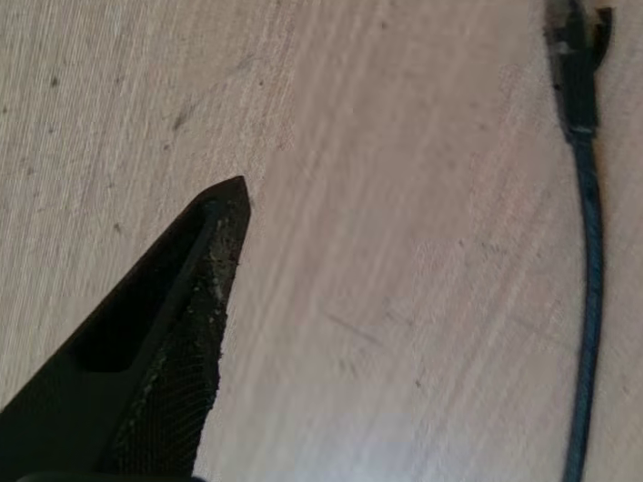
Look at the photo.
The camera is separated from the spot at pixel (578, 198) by 145 millimetres.
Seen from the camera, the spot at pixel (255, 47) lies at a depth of 149 millimetres.
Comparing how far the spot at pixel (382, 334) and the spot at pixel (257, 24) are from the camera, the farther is the spot at pixel (382, 334).
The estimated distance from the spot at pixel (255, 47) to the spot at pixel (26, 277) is 94 millimetres.
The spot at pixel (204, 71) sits 153 millimetres from the camera.
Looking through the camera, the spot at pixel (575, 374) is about 161 millimetres away.
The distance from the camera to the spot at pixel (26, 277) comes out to 182 millimetres.
